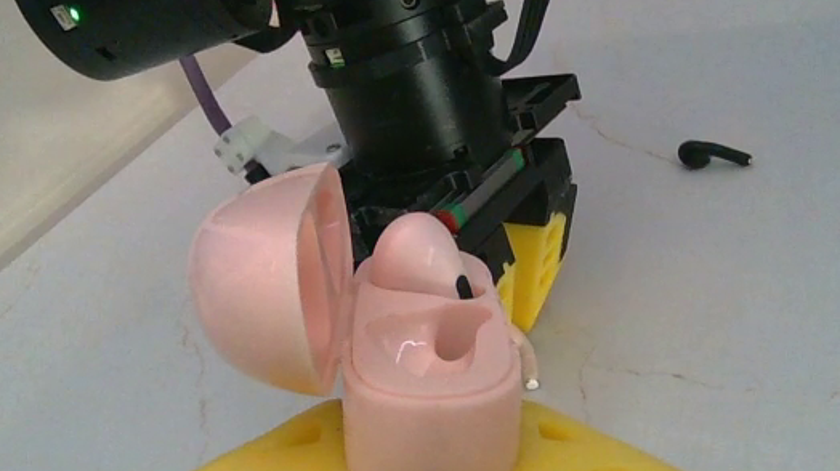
In the real world, how wide is the lid seen at (271, 257), in m? Digits only.
0.020
Now determine: the small pink earbud seen at (417, 258) or the black earbud seen at (696, 152), which is farther from the camera?
black earbud
Depth reading at the pink charging case, in m? Digits only.
0.072
